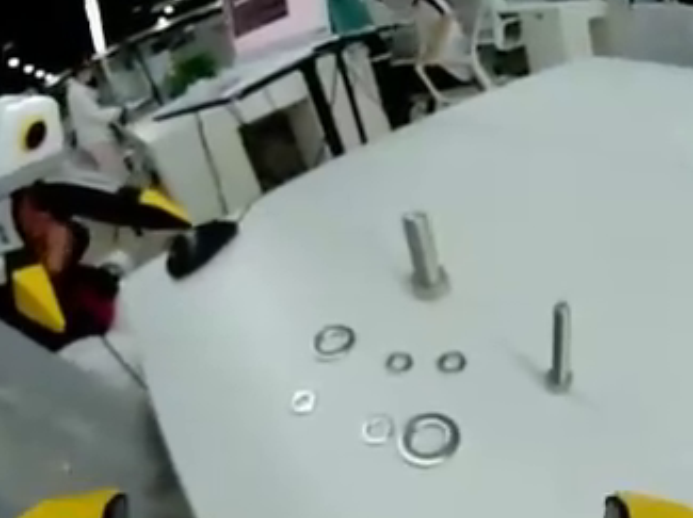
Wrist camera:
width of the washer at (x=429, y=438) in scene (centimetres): 3
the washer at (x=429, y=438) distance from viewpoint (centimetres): 24
